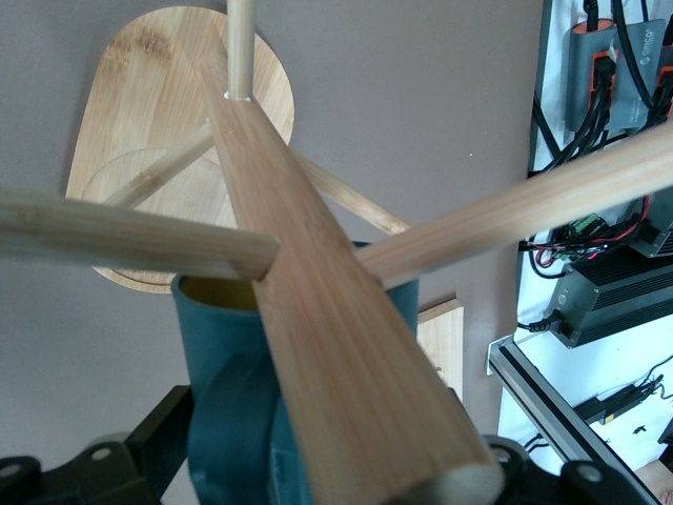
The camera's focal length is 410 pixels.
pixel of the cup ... (220, 422)
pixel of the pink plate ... pink plate not found
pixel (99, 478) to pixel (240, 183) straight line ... 80 mm
